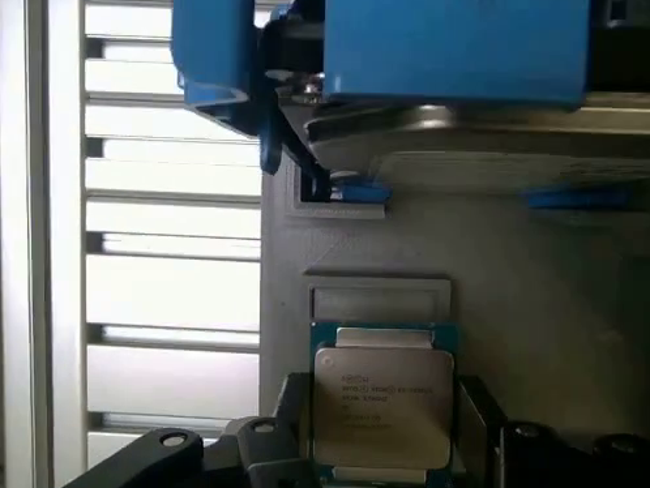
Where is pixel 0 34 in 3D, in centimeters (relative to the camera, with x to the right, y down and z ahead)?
(-13.2, -8.6, 21.1)

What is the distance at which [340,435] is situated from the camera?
14.6 centimetres

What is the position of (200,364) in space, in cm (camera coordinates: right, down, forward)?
(-5.4, 5.2, 22.2)

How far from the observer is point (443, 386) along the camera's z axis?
143 millimetres

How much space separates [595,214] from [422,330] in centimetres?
7.9

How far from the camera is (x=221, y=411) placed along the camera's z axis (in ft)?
0.734

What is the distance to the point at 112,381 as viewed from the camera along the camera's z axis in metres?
0.226

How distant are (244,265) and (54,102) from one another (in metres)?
0.104

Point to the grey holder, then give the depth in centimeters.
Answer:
[550, 305], 20.3 centimeters

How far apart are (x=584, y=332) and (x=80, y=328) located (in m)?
0.211

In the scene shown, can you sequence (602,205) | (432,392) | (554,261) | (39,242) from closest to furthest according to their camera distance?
(432,392) < (602,205) < (554,261) < (39,242)

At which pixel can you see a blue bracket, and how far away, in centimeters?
[457,16], 4.9 centimeters

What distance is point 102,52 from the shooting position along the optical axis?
21.3cm

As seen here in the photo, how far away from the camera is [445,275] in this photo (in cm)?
20.4

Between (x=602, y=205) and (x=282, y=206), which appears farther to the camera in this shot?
(x=282, y=206)

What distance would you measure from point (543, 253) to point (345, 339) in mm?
99

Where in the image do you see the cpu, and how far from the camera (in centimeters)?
(384, 403), 14.4 centimeters

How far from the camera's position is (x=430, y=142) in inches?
2.81

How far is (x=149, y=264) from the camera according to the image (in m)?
0.220

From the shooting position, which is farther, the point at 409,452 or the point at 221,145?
the point at 221,145
